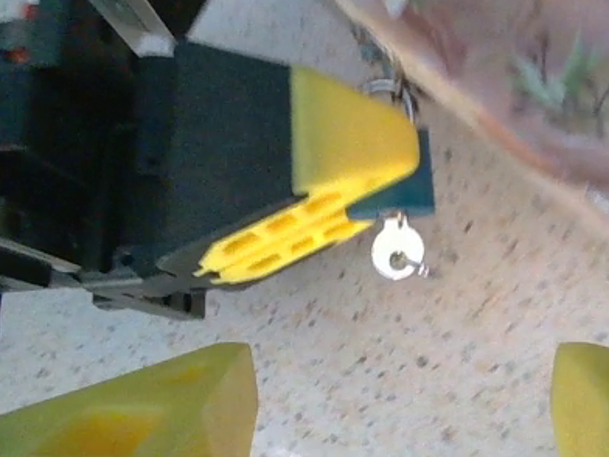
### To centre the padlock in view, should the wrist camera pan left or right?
right

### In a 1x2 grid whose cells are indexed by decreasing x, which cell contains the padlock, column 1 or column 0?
column 0

